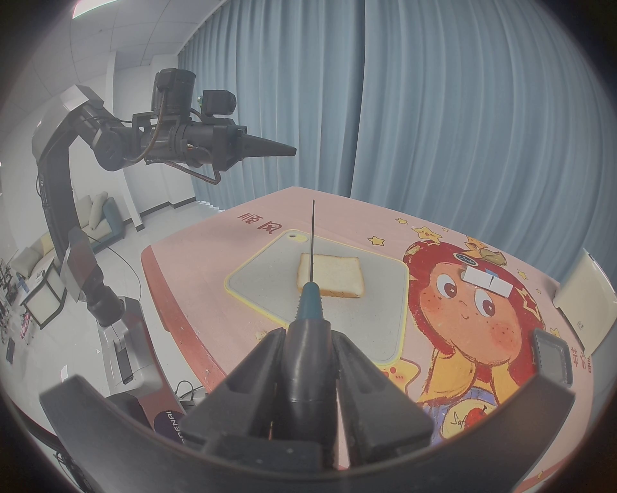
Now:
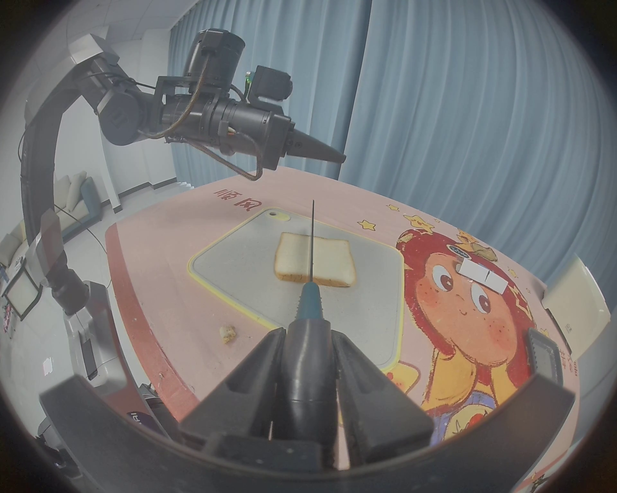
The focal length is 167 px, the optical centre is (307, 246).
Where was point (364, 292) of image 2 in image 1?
[372, 301]
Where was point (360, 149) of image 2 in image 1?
[369, 162]
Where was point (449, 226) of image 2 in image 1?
[457, 234]
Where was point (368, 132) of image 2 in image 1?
[375, 145]
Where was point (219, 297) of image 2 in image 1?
[253, 308]
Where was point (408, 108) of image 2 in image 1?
[412, 119]
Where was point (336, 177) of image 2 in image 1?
[348, 194]
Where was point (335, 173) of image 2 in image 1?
[347, 190]
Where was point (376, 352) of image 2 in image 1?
[381, 350]
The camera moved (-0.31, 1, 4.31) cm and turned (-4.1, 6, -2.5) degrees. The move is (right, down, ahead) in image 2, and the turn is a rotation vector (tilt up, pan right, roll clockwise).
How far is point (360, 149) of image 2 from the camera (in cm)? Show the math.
In image 1: (369, 162)
Lens distortion: too large to triangulate
Depth ≈ 83.3 cm
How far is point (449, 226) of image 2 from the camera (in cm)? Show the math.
In image 1: (457, 234)
Lens distortion: too large to triangulate
Depth ≈ 38.0 cm
